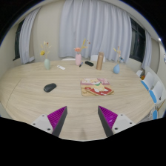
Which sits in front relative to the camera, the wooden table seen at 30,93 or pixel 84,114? Pixel 84,114, it seems.
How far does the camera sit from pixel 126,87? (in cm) Approximately 53.5 cm.
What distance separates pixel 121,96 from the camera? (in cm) It's 44.3 cm away.
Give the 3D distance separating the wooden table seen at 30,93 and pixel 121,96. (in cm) Roughly 73.3 cm.
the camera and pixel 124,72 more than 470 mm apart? Yes.
